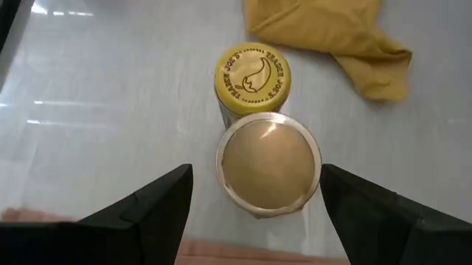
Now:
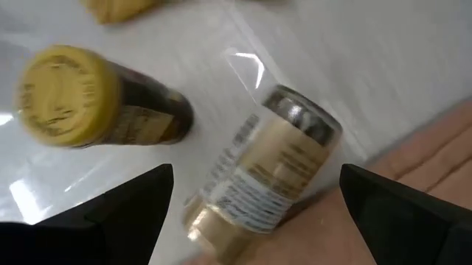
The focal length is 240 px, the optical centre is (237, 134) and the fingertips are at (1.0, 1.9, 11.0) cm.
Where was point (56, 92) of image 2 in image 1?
[253, 72]
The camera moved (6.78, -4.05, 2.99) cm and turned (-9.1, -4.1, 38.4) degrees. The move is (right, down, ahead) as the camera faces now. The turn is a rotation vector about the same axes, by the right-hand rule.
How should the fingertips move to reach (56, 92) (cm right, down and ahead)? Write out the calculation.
Same point in image 1: (253, 72)
Lens distortion: small
Corrected for the turn = (253, 72) rotated by (9.1, 4.1, -38.4) degrees = (213, 30)
Shift in x = 213 - 56 = 157 px
Pixels from centre = 213 - 237 = -24 px
Depth = (focal length * move right - pixels from centre * move ahead) / shift = (240 * 6.78 - (-24) * 2.99) / 157 = (1627.2 - (-71.76)) / 157 = 1698.96 / 157 = 10.8 cm
Right of the camera ~ -8.3 cm
Down from the camera ~ -1.9 cm
Offset = (right, down, depth) - fingertips = (-8.3, -1.9, 10.8) - (1.0, 1.9, 11.0) = (-9.3, -3.8, -0.2) cm
Is that point where the fingertips would close? no
